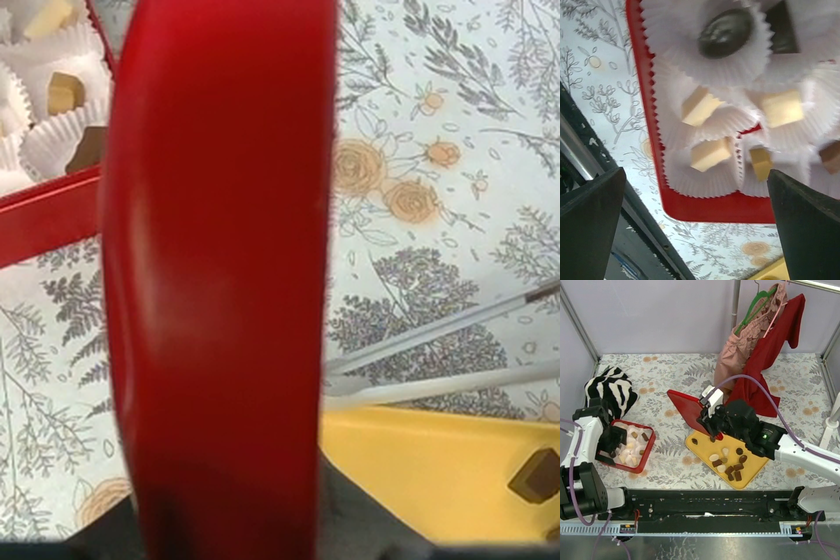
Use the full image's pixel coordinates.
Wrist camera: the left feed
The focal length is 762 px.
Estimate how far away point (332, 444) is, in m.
0.386
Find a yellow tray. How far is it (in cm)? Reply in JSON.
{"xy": [436, 476], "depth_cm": 38.0}
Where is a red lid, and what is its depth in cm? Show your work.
Position in the image: (216, 211)
Edges: (103, 244), (327, 254)
Apparent size = √((327 − 103)² + (254 − 244)²) = 224 px
True size ≈ 1.7 cm
Depth = focal length × true size ÷ apparent size = 762 × 1.7 ÷ 224 = 5.8 cm
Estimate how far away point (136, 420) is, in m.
0.061
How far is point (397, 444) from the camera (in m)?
0.386
